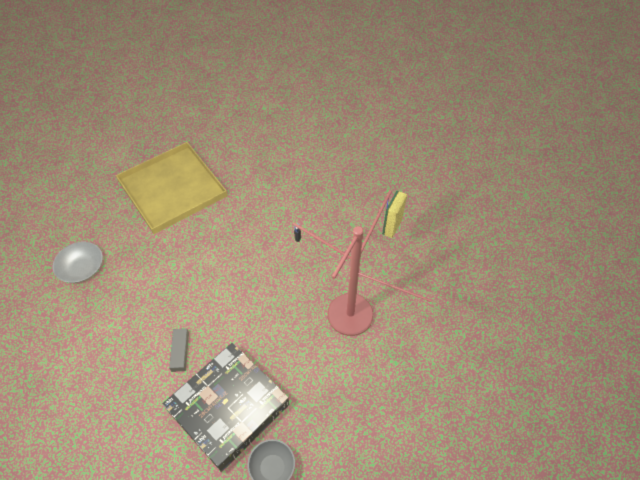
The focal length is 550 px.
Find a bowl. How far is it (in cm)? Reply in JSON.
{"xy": [271, 461], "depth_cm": 113.9}
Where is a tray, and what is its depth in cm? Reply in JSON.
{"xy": [171, 187], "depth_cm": 156.1}
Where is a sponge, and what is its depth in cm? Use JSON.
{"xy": [394, 214], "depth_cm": 125.6}
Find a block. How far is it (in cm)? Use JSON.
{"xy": [179, 350], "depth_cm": 125.7}
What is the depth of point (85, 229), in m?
1.482
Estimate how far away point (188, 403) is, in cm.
116.1
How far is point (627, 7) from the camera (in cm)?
206.4
